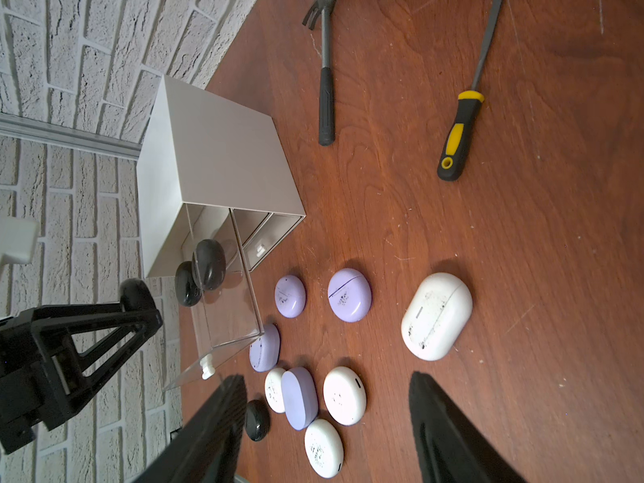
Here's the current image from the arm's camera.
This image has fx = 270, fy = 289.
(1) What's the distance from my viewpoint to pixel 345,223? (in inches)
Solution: About 11.5 in.
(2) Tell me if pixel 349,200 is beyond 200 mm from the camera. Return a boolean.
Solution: True
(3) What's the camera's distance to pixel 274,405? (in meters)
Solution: About 0.351 m.
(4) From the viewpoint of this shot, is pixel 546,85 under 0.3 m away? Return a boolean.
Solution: True
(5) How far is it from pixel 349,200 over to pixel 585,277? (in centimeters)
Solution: About 19.3 cm.
